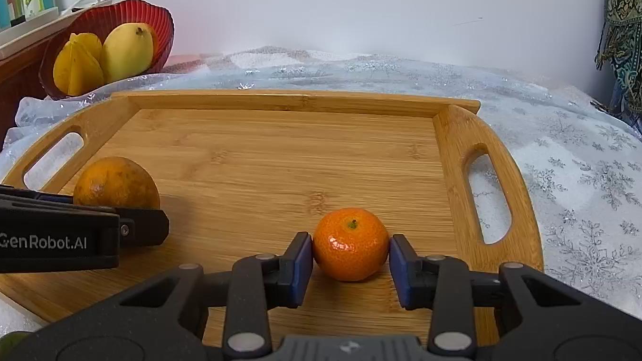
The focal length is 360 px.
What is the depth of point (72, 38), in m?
0.30
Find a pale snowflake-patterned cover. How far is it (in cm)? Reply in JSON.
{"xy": [622, 232], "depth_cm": 20.3}
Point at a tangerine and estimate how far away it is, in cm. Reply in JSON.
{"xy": [351, 241], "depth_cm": 15.6}
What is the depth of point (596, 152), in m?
0.30
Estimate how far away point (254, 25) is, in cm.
58.6
